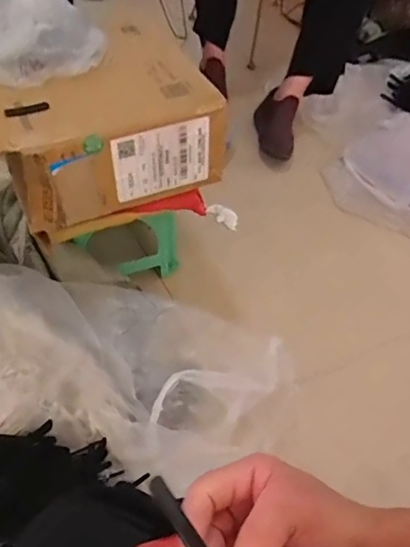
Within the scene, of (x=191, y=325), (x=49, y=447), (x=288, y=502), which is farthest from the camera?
(x=191, y=325)

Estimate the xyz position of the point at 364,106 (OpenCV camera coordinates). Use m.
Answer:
(0.459, -0.469, 1.556)

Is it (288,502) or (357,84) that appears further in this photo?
(357,84)

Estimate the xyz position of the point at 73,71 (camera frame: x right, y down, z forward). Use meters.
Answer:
(-0.215, -0.318, 0.844)

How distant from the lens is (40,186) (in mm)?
724

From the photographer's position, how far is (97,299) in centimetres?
80.5

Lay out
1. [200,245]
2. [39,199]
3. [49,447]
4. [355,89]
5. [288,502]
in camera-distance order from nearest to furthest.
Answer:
[288,502] < [49,447] < [39,199] < [200,245] < [355,89]

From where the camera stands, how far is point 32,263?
885 mm

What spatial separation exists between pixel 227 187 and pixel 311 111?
382mm

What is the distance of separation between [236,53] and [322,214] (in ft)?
2.421

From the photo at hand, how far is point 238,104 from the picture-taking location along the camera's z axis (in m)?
1.591

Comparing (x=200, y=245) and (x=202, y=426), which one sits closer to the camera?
(x=202, y=426)

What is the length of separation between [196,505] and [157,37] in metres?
1.630

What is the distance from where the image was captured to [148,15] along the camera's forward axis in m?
1.626

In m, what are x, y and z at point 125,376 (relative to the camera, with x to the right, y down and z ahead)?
(-0.123, 0.160, 0.738)

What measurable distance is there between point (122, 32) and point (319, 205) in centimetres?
55.9

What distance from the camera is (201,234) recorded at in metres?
1.134

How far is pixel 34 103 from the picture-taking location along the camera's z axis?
29.87 inches

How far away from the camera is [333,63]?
1.393 metres

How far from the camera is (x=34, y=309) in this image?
2.405 feet

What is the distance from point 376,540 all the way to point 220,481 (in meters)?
0.085

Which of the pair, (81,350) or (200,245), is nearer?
(81,350)

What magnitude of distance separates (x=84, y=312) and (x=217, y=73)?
3.212ft
